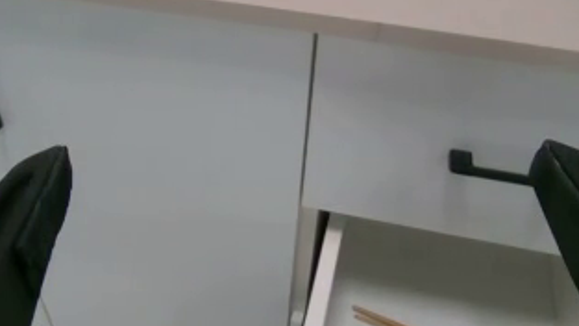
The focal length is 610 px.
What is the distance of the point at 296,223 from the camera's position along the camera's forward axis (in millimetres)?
683

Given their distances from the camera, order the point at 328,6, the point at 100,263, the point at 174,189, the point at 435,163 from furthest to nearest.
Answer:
the point at 100,263
the point at 174,189
the point at 435,163
the point at 328,6

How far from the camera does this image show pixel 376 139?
589 millimetres

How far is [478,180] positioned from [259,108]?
0.22 meters

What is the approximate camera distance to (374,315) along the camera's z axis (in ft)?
2.51

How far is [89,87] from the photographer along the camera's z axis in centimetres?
62.0

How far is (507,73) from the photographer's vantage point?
1.702ft

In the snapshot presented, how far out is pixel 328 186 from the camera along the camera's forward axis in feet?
2.10

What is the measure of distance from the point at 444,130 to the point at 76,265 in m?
0.54

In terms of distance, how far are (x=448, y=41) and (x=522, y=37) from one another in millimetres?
56

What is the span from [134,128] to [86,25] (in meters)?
0.12

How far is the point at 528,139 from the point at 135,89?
0.38 m

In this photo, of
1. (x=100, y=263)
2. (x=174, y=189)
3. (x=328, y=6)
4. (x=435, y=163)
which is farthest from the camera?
(x=100, y=263)

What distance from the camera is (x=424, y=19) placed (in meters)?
0.51

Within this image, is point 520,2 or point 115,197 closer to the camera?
point 520,2

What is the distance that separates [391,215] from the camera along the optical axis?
2.116ft

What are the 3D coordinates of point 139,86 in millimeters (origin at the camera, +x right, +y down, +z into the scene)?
(-150, -75, 604)

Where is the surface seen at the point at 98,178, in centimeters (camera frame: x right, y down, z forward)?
(-22.4, 1.9, 70.1)

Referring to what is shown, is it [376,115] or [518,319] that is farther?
[518,319]

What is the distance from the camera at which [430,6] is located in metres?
0.52

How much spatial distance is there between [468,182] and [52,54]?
0.43 metres

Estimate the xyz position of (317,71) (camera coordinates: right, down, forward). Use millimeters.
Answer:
(23, -81, 554)

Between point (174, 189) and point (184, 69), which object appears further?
point (174, 189)
